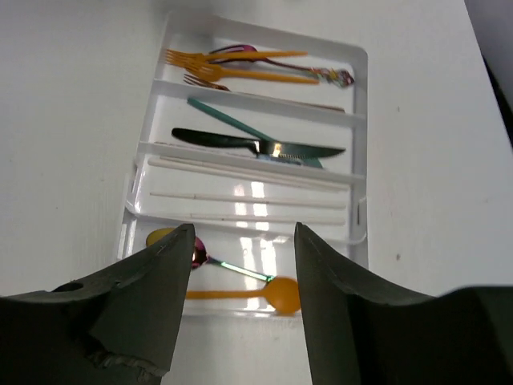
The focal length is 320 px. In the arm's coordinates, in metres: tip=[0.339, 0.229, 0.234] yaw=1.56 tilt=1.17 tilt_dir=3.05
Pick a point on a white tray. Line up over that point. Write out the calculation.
White tray: pixel (362, 128)
Going straight down, the gripper lands at: (214, 262)
Offset right in the image ≈ 0.179 m
Offset up in the image ≈ 0.170 m
Image right, in the arm's axes = (cos(yaw), sin(yaw)) = (cos(1.56), sin(1.56)) = (0.011, 1.000)
Image up, in the arm's axes = (-sin(yaw), cos(yaw)) = (-1.000, 0.011)
Move = offset right × image right + offset up × image up = 0.179 × (0.011, 1.000) + 0.170 × (-1.000, 0.011) = (-0.168, 0.181) m
Target = tip + move = (0.339, 0.229) + (-0.168, 0.181) = (0.171, 0.410) m
Distance to move = √((-0.168)² + 0.181²) = 0.247 m
Lined up before moving (within 0.02 m)? 0.247 ≥ 0.02, so no
